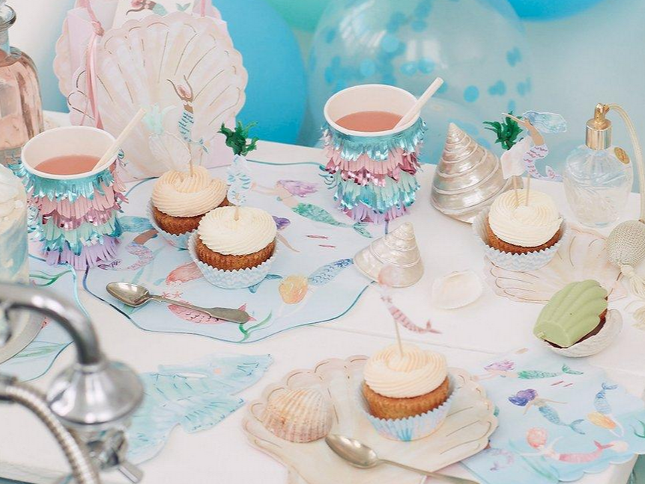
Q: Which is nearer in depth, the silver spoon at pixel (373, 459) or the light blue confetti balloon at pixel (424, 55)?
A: the silver spoon
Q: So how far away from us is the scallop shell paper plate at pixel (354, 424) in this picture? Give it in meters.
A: 1.31 m
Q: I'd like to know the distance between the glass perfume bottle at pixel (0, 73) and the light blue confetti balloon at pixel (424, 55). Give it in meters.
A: 0.52 m
